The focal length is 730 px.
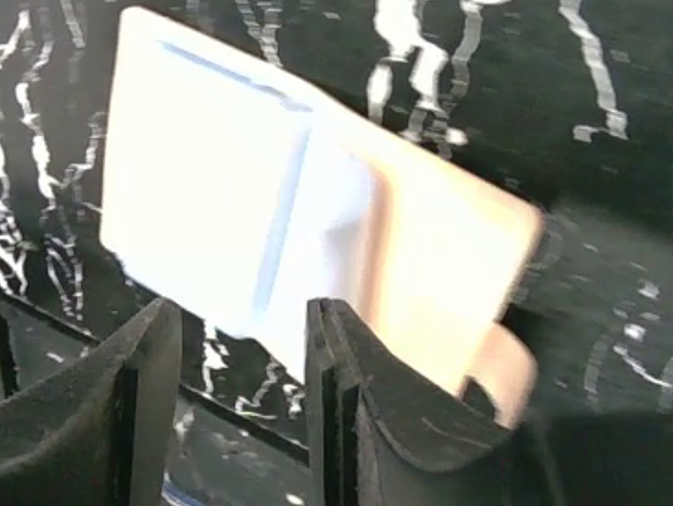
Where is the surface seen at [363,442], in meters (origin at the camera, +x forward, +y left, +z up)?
(0.089, -0.003, -0.023)

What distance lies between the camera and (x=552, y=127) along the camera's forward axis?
0.194m

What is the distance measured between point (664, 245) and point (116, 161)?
19.0cm

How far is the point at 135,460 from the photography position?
0.350 ft

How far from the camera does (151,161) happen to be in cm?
26.3

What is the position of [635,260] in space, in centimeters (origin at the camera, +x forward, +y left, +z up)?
(19.8, -7.9, -0.2)

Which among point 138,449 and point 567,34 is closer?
point 138,449

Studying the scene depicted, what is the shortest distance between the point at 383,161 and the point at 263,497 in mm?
183

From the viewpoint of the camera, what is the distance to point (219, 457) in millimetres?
334

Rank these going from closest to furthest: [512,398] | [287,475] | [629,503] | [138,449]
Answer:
[629,503], [138,449], [512,398], [287,475]

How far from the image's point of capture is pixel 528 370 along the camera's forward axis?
0.740ft

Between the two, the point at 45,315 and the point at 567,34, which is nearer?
the point at 567,34

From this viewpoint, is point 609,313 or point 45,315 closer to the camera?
point 609,313

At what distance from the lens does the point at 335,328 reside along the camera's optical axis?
12.2 cm

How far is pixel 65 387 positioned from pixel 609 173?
150mm

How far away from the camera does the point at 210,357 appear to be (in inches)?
11.99

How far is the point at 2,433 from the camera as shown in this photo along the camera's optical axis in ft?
0.244

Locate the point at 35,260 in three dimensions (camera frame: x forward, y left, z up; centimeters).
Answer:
(34.3, 14.7, -0.4)

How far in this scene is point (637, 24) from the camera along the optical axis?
0.572 ft

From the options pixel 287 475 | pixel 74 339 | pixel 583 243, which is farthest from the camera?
pixel 74 339

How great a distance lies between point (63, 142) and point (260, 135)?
112mm

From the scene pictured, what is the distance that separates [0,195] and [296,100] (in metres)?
0.186

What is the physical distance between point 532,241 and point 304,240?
75 mm
